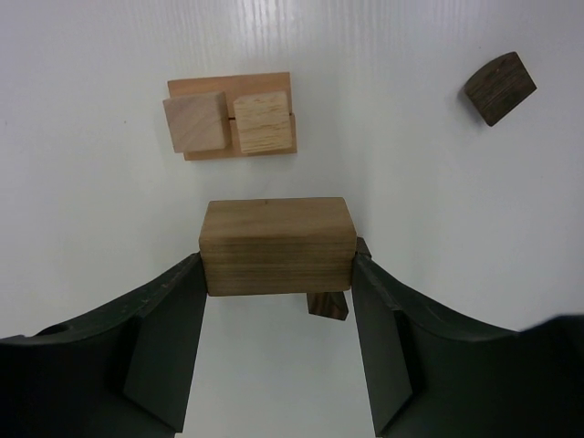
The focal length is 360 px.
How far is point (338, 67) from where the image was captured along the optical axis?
22.7 centimetres

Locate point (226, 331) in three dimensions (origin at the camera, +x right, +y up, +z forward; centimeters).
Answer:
(-5.9, -9.7, 30.7)

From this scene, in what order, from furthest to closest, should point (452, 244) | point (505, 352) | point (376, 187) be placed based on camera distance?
point (452, 244), point (376, 187), point (505, 352)

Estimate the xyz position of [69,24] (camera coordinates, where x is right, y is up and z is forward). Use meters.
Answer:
(-0.135, 0.117, 0.212)

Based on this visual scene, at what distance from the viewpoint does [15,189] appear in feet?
0.82

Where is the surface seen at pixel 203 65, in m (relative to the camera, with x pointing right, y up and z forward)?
(-0.058, 0.097, 0.224)

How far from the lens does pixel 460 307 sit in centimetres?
30.5

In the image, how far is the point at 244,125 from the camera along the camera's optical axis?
0.650ft

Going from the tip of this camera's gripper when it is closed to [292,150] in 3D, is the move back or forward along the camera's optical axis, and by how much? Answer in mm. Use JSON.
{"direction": "forward", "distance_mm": 86}

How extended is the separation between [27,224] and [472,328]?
0.990ft

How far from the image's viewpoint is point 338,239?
0.451ft

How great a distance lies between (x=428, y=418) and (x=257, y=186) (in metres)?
0.20

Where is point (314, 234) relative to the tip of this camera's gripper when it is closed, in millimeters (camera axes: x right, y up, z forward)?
(14, 13, -13)

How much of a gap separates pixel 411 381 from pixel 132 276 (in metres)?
0.26

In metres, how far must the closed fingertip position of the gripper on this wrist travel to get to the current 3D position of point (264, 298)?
0.15

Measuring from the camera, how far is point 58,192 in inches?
9.96

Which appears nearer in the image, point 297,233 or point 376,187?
point 297,233

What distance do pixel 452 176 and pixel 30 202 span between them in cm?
30.5

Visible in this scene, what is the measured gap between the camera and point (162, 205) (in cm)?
26.0

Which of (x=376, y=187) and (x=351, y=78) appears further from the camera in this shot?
(x=376, y=187)

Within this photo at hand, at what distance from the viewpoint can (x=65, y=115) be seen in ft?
0.76

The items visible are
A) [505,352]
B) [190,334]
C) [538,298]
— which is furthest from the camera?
[538,298]

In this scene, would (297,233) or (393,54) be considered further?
(393,54)

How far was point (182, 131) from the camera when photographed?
7.79 inches

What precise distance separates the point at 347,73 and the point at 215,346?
0.802 feet

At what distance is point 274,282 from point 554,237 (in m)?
0.25

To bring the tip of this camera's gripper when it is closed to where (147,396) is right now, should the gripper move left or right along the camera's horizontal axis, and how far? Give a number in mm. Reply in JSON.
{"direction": "left", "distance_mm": 29}
